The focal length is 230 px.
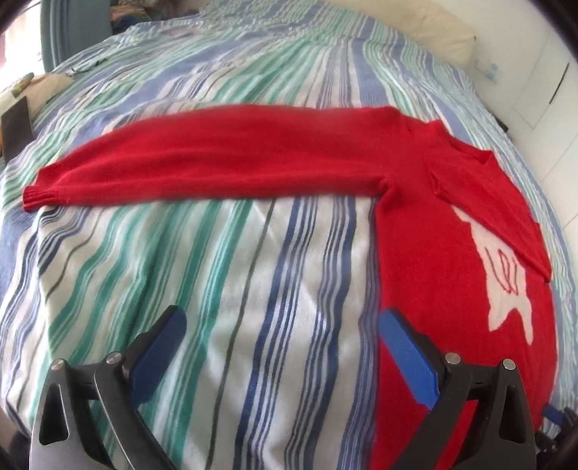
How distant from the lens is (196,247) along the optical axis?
12.6cm

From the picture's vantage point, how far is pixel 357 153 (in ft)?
0.664

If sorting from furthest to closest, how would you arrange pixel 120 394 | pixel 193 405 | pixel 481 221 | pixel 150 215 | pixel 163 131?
pixel 481 221
pixel 163 131
pixel 150 215
pixel 193 405
pixel 120 394

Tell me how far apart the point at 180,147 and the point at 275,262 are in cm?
12.0

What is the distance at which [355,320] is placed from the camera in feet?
0.403

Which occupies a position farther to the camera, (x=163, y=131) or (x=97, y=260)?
(x=163, y=131)

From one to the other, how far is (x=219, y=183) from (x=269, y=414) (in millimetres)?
139

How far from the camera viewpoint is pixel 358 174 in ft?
0.584

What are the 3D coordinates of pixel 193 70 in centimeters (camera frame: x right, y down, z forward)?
(-13.9, -24.7, 26.4)

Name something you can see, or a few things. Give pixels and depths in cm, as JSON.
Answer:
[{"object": "striped bedcover", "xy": [193, 294], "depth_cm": 11.2}, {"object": "long sleeve", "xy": [208, 164], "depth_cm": 15.9}]

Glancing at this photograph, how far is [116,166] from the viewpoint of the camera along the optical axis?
14.1 centimetres

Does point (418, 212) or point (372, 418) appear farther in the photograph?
point (418, 212)

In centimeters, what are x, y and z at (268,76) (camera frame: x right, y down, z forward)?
(-2.6, -22.1, 27.2)

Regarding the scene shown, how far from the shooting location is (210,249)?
0.127 meters

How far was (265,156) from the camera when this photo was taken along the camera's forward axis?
0.577ft

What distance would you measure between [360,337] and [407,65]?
3.695 ft

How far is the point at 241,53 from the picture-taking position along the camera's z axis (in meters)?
0.337

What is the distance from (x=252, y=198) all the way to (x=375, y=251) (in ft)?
0.297
